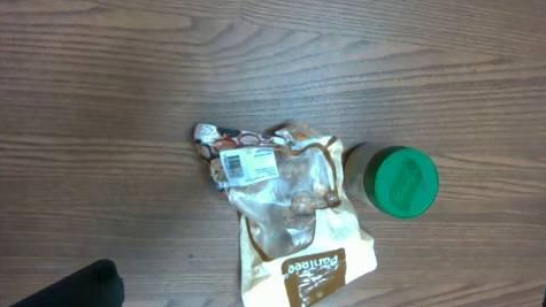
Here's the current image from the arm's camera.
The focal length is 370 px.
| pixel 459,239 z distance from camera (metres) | 0.438 |
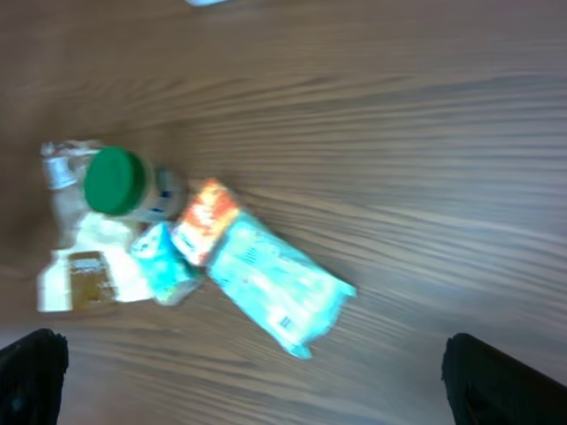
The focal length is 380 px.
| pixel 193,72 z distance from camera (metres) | 0.448 |
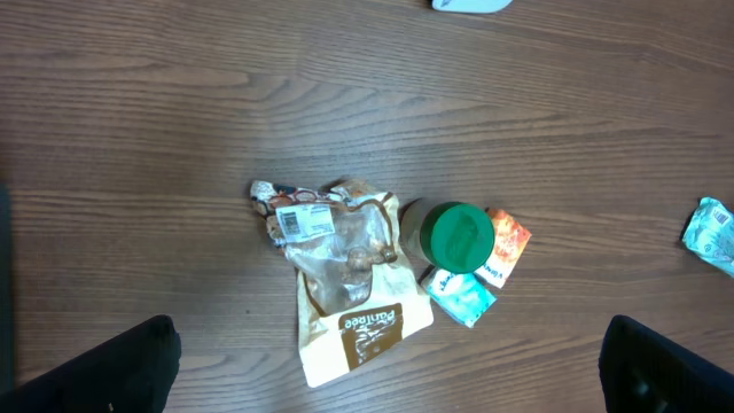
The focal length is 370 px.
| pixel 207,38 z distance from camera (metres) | 0.352 |
